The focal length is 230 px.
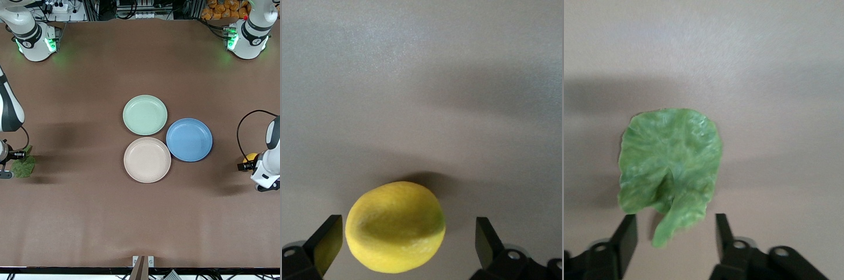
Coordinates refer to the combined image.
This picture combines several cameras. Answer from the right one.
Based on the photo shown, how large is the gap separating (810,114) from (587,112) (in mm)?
211

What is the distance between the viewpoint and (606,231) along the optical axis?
22.3 cm

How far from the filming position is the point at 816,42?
0.692ft

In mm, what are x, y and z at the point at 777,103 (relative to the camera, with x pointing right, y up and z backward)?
(70, 35, -220)

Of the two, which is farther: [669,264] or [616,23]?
[669,264]

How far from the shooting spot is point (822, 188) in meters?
0.26

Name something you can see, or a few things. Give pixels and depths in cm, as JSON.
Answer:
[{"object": "wrinkled green lettuce leaf", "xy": [670, 170], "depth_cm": 19.4}]

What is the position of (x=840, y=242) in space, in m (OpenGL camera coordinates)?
(0.167, -0.125, -0.284)

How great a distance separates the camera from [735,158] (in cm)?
22.7

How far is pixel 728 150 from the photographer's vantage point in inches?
8.80

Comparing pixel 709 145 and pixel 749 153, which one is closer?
pixel 709 145

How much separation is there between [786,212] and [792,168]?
0.05 m

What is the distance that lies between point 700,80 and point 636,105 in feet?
0.20

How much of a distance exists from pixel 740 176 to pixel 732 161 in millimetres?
19

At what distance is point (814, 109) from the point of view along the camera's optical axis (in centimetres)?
22.9

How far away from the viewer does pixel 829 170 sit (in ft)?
0.82

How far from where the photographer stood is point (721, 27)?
0.630 feet

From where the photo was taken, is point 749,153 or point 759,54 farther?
point 749,153
